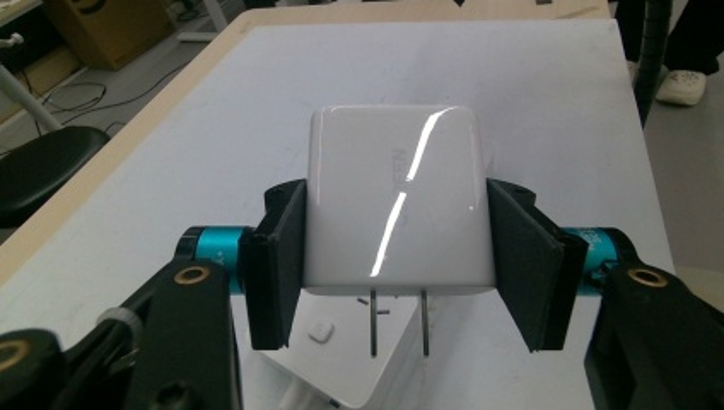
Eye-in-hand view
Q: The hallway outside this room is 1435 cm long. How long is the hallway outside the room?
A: 1435 cm
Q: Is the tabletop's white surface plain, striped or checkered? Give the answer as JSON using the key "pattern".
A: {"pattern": "plain"}
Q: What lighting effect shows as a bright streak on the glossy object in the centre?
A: A reflection of a light
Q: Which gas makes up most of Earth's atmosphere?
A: Nitrogen makes up most of Earth's atmosphere.
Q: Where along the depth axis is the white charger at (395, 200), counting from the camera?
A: 9.2 centimeters
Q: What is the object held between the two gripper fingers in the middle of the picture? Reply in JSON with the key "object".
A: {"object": "white charger"}
